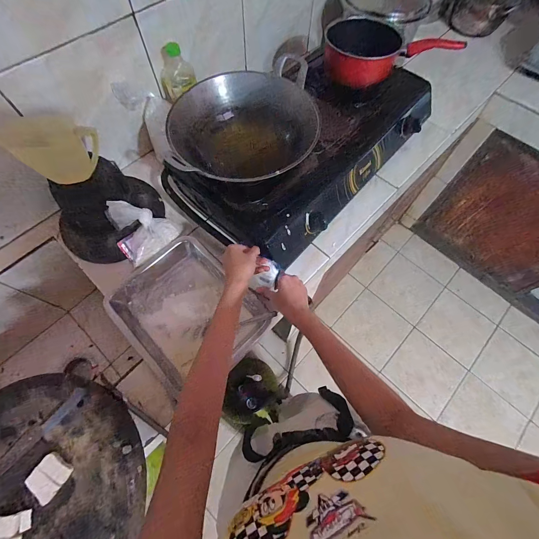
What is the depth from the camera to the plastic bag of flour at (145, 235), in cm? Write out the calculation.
Edges: (110, 201), (152, 256)
Actual size across the line of sight ≈ 14.8 cm
Size in the image = √((152 - 110)² + (256 - 201)²) = 69 px
Focal length ≈ 280 px
Distance from the camera = focal length · actual size / size in the image = 280 · 14.8 / 69 = 60.1 cm
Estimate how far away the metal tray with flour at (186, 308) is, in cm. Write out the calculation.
Edges: (154, 255), (236, 362)
Actual size across the line of sight ≈ 29.2 cm
Size in the image = √((236 - 154)² + (362 - 255)²) = 135 px
Distance from the camera = focal length · actual size / size in the image = 280 · 29.2 / 135 = 60.6 cm
